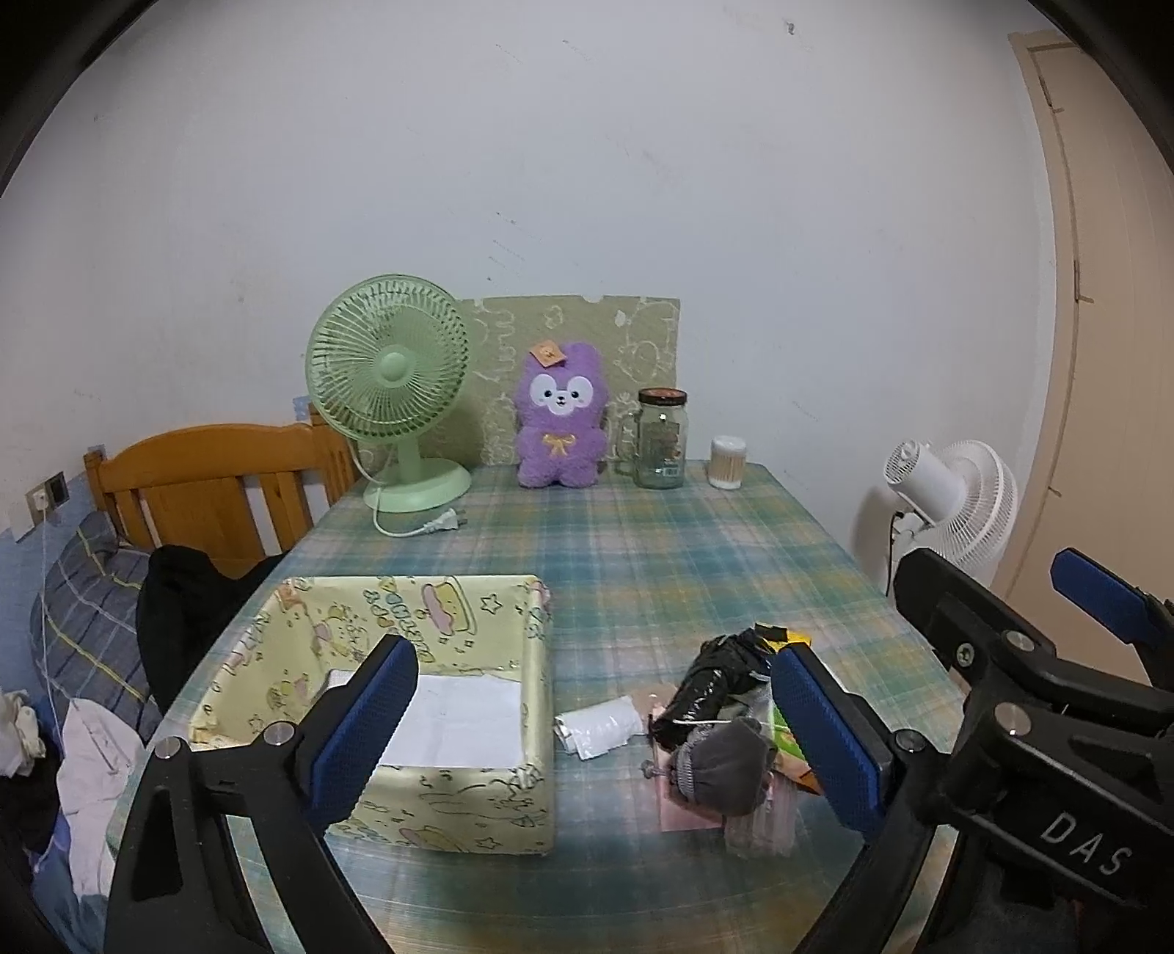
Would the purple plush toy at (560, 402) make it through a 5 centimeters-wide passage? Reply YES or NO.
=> NO
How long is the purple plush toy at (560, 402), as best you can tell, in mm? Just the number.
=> 182
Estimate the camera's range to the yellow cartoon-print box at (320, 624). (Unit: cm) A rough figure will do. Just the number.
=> 29
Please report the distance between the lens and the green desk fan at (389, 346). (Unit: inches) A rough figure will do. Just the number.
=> 18
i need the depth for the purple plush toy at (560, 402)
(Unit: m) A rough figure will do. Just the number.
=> 0.64
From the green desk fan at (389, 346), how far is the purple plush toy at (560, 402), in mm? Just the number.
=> 259
